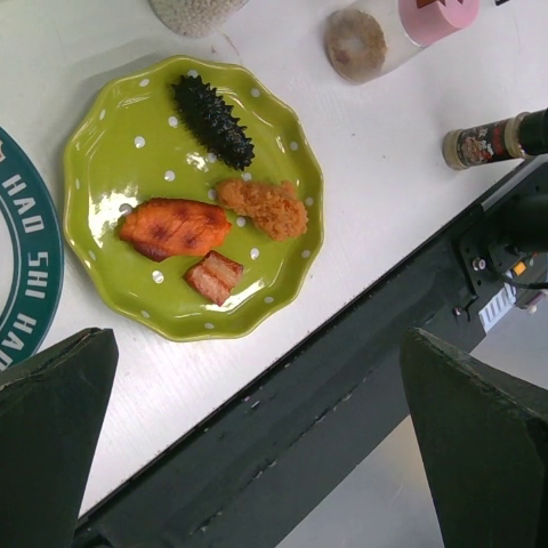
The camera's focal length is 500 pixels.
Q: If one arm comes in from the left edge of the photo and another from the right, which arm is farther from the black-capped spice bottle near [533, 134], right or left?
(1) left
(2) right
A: (1) left
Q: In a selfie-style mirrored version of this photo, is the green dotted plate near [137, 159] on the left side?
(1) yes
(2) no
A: (2) no
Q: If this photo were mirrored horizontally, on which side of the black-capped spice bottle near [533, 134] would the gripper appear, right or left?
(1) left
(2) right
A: (2) right
